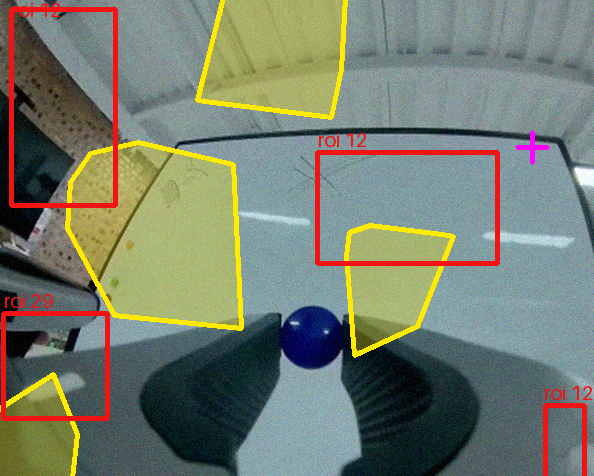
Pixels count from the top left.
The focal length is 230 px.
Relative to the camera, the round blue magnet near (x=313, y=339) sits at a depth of 10 cm.
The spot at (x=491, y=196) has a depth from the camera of 35 cm.
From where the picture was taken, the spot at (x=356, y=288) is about 38 cm away.
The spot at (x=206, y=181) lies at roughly 63 cm from the camera.
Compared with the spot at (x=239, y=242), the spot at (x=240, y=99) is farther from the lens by 135 cm.
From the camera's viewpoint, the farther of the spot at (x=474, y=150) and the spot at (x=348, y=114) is the spot at (x=348, y=114).
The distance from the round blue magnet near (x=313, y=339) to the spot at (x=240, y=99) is 224 cm.
